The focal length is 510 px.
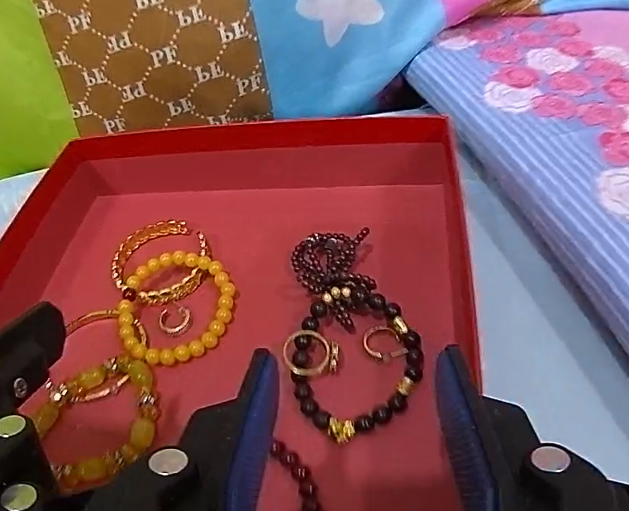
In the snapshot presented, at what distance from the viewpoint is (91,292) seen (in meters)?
0.279

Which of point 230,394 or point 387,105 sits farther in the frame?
point 387,105

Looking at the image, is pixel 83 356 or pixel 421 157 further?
pixel 421 157

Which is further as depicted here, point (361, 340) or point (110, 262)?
point (110, 262)

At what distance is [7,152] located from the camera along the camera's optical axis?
0.342m

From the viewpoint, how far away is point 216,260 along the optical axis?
283mm

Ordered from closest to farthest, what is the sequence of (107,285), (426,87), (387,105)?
1. (107,285)
2. (426,87)
3. (387,105)

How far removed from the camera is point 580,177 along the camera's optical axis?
9.16 inches

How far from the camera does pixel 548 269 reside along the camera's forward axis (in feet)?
0.799

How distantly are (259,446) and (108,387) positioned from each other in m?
0.161

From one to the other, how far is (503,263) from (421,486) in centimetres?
12.4

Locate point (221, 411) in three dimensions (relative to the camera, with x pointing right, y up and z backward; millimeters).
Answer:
(-18, -30, -96)

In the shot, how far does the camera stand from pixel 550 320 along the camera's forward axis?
22.3cm

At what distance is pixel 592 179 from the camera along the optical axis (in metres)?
0.231

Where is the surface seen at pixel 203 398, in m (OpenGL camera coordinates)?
(-0.051, -0.065, -0.224)

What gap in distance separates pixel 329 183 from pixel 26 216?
18.5 cm

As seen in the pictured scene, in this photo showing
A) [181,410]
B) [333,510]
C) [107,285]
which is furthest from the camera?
[107,285]

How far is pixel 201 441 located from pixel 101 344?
0.623 feet

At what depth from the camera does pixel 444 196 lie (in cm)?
29.0

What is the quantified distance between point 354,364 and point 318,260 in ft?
0.206

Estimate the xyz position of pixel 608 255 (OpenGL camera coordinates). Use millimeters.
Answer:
(129, -1, -200)

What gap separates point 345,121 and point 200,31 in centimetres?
11.7

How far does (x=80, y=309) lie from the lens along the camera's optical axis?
271 millimetres
